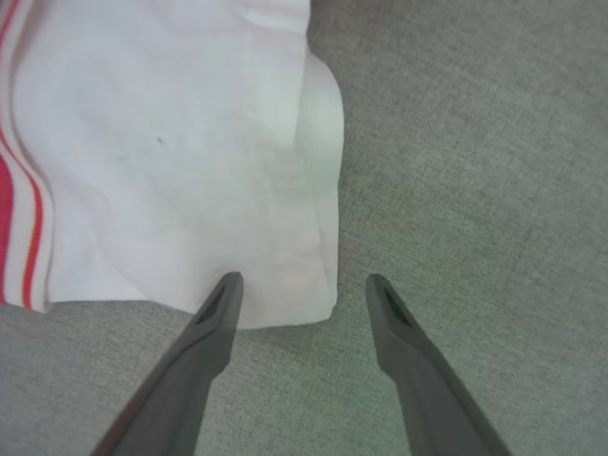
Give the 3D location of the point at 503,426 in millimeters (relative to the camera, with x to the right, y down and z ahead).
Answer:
(85, 84, 123)

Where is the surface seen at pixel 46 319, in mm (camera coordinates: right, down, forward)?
(-109, 38, 124)

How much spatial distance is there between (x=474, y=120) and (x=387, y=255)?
0.06 meters

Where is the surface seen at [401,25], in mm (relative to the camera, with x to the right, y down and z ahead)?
(36, -75, 120)

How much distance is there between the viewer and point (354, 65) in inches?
4.70

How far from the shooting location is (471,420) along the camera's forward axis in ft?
0.19

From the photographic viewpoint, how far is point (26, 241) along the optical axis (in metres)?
0.11

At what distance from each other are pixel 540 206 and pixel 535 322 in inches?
1.82

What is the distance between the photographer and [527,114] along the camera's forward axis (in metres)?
0.12

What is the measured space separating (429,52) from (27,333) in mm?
199

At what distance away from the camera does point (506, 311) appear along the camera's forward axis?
0.12 meters

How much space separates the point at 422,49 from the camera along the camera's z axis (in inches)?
4.73

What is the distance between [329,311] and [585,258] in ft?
0.35

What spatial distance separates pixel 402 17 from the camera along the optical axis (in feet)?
0.39

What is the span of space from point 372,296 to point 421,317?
0.04 metres

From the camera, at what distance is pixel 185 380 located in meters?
0.07

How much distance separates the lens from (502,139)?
120mm

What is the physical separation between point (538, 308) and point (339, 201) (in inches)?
3.60
